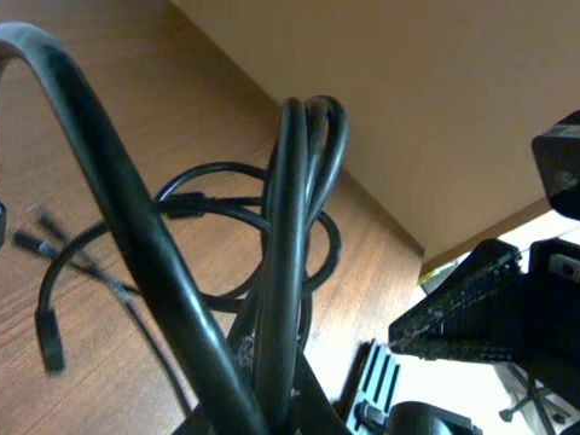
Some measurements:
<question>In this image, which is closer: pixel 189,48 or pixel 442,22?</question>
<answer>That's pixel 442,22.</answer>
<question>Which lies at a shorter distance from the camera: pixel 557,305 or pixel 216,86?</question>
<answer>Pixel 557,305 is closest.</answer>
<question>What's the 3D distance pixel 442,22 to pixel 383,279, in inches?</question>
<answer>roughly 17.6 inches</answer>
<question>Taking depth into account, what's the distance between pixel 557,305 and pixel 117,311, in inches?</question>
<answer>Close to 14.8 inches.</answer>
